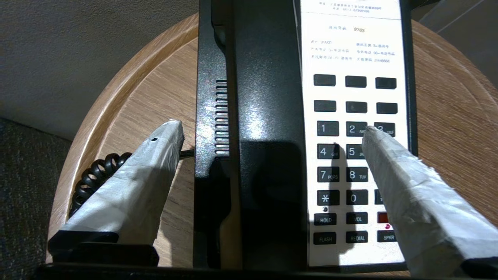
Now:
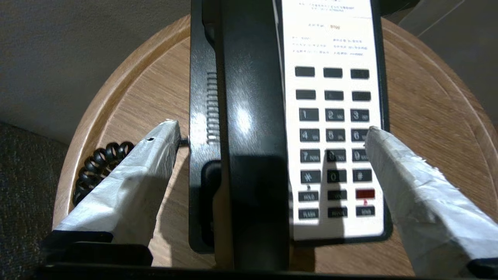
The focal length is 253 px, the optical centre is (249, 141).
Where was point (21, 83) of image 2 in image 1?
[24, 80]
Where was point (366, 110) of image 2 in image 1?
[392, 124]
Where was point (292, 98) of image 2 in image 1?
[310, 110]
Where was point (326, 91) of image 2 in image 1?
[347, 103]
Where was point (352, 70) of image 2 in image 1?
[377, 79]
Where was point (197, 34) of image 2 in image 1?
[205, 34]
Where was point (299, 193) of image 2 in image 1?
[315, 214]
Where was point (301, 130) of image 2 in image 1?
[319, 145]
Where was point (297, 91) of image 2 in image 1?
[315, 101]
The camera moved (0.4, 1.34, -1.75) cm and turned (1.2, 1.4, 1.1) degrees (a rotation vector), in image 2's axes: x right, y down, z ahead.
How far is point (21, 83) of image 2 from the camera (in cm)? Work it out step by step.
Same point in image 1: (24, 80)
Lens distortion: small
Without the rotation = (24, 80) rotated by (-1.2, -1.4, -1.1) degrees = (13, 89)
Disparity in x = 13 − 21 = -8 px, too small to triangulate
Estimated depth ≈ 37.2 cm
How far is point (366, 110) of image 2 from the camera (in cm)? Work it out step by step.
Same point in image 1: (392, 124)
Lens distortion: small
Without the rotation = (392, 124) rotated by (-1.2, -1.4, -1.1) degrees = (383, 127)
Disparity in x = 383 − 366 = 17 px
Pixels from centre = 383 − 249 = 134 px
Depth = (focal length × move right − pixels from centre × move ahead) ÷ disparity = (253 × 0.4 − 134 × (-1.75)) ÷ 17 = (101.2 − (-234.5)) ÷ 17 = 335.7 ÷ 17 = 19.7 cm
